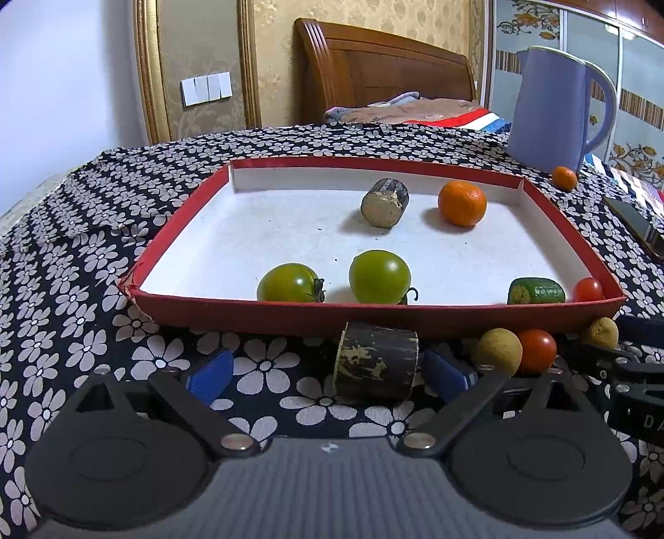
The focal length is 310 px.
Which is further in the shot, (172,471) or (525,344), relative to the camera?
(525,344)

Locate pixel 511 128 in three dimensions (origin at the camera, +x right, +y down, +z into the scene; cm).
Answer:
(34.6, -27.9, 46.6)

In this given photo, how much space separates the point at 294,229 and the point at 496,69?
374.2 centimetres

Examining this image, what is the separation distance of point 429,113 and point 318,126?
2.988 ft

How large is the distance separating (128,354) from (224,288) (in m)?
0.078

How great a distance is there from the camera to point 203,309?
0.147 metres

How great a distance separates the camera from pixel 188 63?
28.50 inches

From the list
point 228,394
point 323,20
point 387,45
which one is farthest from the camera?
point 387,45

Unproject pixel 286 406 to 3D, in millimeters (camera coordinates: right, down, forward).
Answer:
(-20, 61, 135)

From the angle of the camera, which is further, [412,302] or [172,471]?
[412,302]

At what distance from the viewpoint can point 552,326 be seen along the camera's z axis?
0.149m

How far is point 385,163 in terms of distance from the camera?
0.288m

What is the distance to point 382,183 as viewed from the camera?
242 mm

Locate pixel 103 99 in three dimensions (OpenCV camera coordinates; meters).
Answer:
(-0.687, -0.540, 0.644)

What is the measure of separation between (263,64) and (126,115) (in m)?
0.529

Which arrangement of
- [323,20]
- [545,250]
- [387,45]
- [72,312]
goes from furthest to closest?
[387,45]
[323,20]
[545,250]
[72,312]

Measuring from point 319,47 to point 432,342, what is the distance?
1.252 m

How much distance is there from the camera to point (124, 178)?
1.333ft

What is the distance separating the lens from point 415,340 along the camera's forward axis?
130 millimetres

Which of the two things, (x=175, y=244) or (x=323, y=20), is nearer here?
(x=175, y=244)

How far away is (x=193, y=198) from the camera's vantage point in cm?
23.3

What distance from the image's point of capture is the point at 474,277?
0.672 ft

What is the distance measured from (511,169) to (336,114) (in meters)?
0.846
